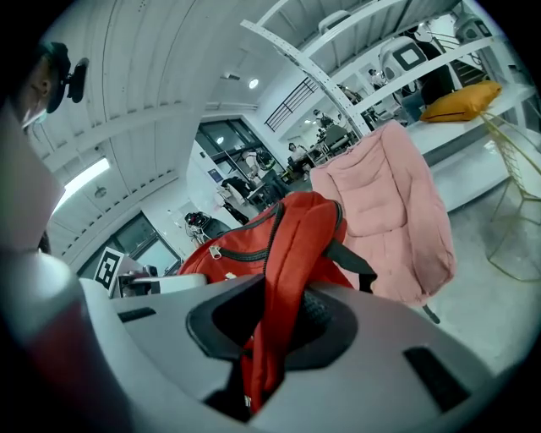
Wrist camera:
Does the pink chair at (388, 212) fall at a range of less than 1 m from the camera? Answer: Yes
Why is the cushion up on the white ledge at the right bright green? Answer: It isn't green; it's yellow-orange.
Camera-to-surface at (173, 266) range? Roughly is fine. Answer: Roughly 2.1 m
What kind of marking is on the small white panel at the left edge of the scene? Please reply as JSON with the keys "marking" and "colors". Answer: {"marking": "square black-and-white code-like marker", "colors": ["black", "white"]}
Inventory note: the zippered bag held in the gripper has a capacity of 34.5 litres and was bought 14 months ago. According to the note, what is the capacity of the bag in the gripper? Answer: 34.5 litres
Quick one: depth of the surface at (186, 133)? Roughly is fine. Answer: Roughly 1.7 m
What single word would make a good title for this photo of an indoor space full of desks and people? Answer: Workspace
